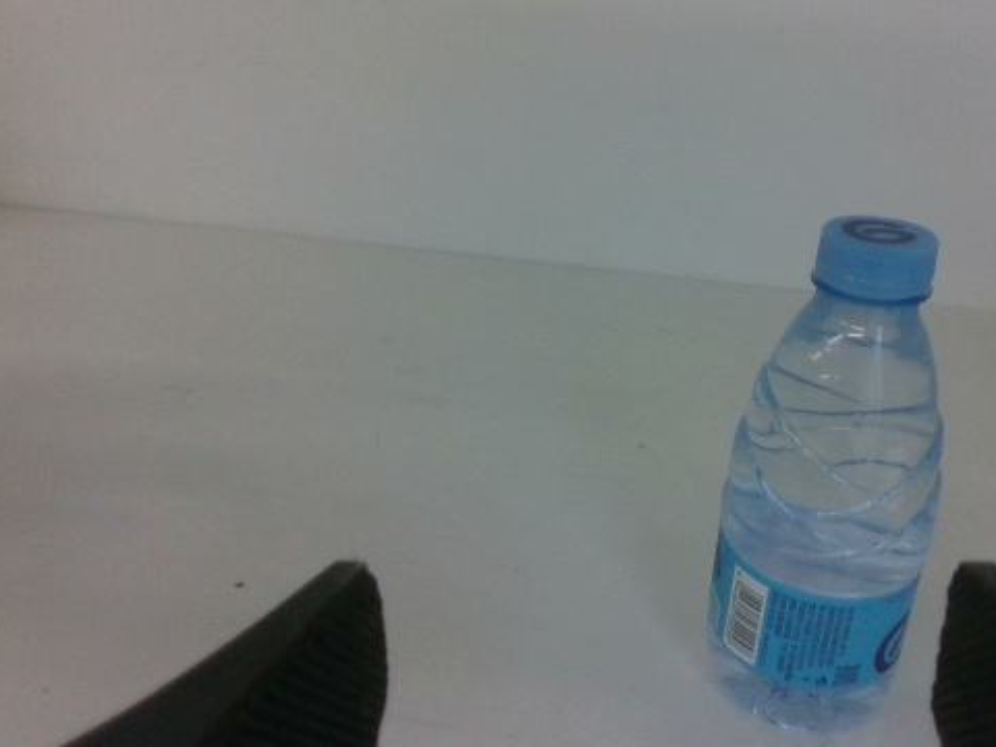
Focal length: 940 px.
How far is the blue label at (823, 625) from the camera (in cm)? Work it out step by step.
Physical size ≈ 5.6 cm
Endpoints: (715, 601), (899, 643)
Size in pixels = sqrt((899 - 715)^2 + (643 - 601)^2) = 189 px
Depth = focal length * physical size / size in pixels = 940 * 5.6 / 189 = 27.9 cm
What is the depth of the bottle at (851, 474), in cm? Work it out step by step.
Physical size ≈ 6.0 cm
Endpoints: (733, 451), (938, 492)
Size in pixels = sqrt((938 - 733)^2 + (492 - 451)^2) = 209 px
Depth = focal length * physical size / size in pixels = 940 * 6.0 / 209 = 27.0 cm
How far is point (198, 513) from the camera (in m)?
0.385
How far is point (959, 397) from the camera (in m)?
0.531
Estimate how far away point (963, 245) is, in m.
0.624
